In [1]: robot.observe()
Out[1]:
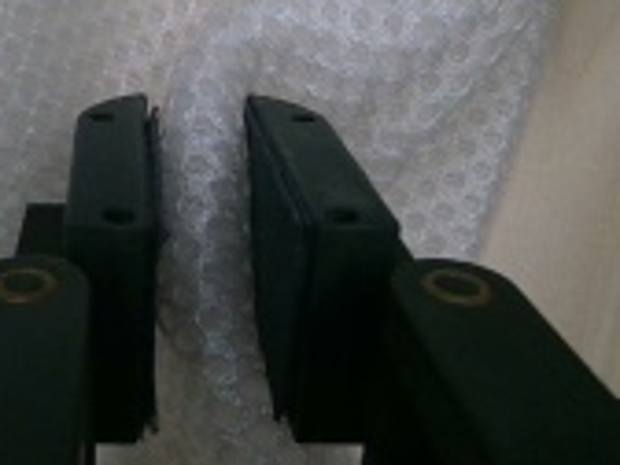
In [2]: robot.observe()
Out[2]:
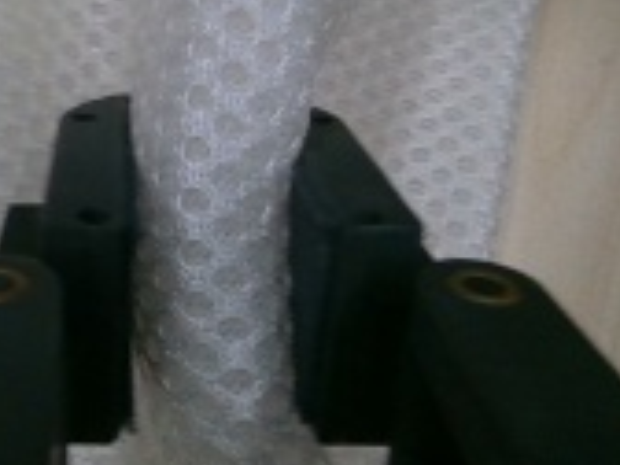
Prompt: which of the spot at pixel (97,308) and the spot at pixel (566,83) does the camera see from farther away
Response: spot at pixel (566,83)

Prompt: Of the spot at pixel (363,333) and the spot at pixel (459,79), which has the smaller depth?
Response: spot at pixel (363,333)

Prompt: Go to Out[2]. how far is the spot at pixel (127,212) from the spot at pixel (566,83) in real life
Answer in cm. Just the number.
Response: 9.5

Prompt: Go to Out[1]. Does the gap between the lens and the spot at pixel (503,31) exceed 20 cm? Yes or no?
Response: no

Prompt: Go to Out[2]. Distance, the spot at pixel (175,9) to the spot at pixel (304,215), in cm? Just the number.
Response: 2.4

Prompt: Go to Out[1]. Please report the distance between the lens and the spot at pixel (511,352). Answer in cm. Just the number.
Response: 6.8

